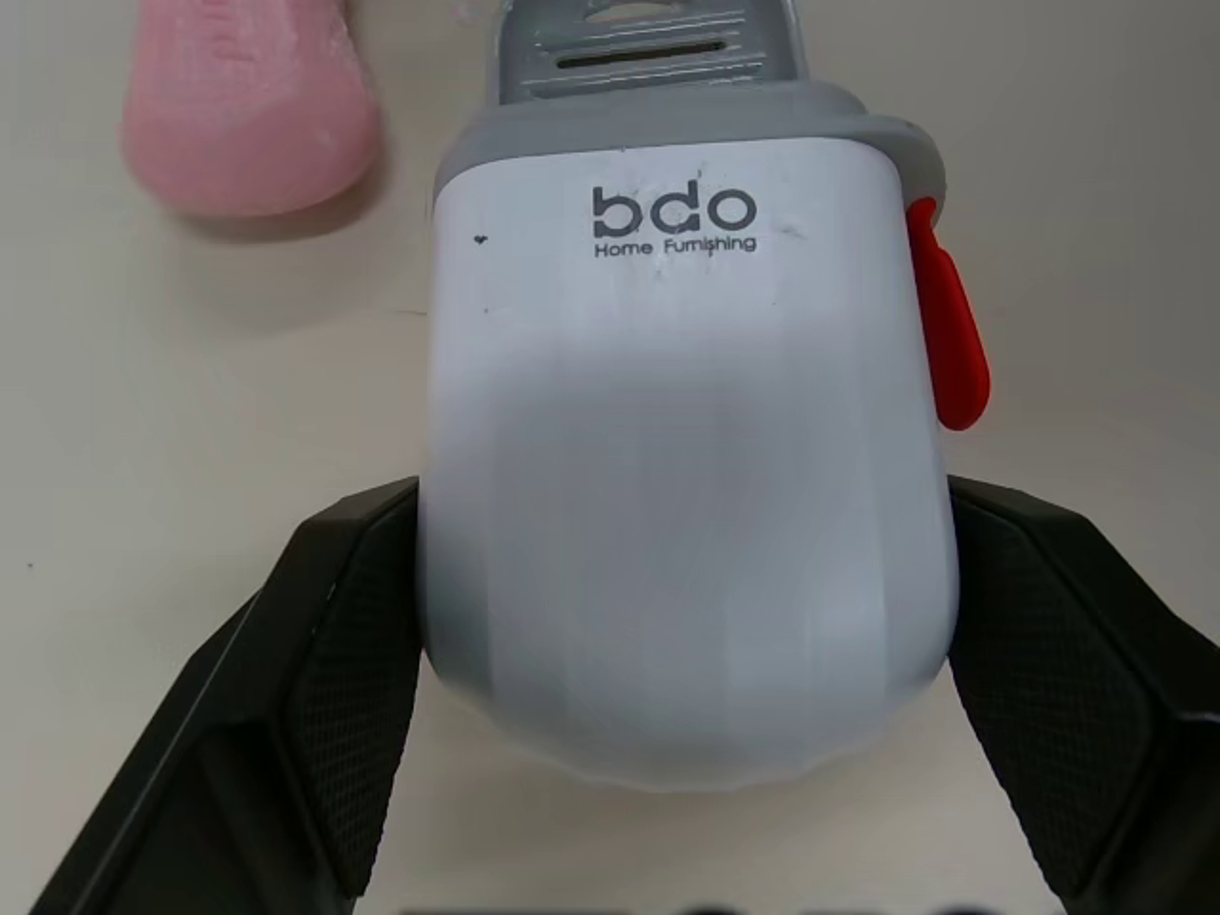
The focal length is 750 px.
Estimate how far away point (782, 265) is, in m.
0.086
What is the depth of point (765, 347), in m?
0.083
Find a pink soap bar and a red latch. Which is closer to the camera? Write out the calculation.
Pink soap bar: at (252, 119), depth ≈ 13.5 cm
Red latch: at (950, 332), depth ≈ 10.4 cm
Compare the depths: 10.4 < 13.5
Closer to the camera: red latch
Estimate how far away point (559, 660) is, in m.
0.077
